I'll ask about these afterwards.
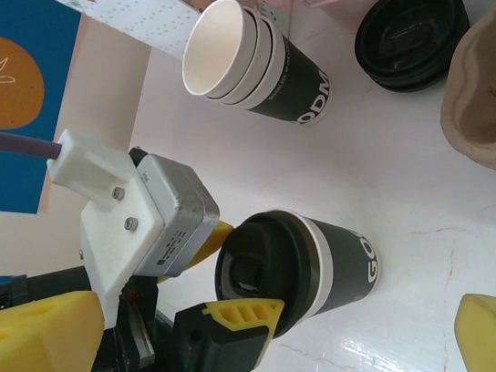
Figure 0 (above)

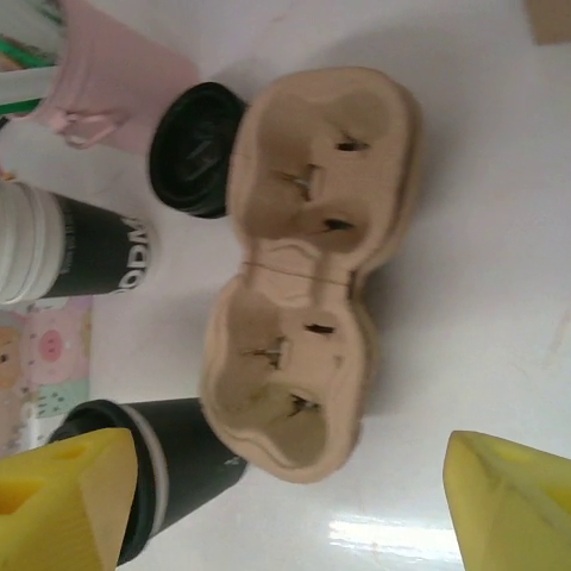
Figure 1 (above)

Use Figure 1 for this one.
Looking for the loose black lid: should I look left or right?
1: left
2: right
1
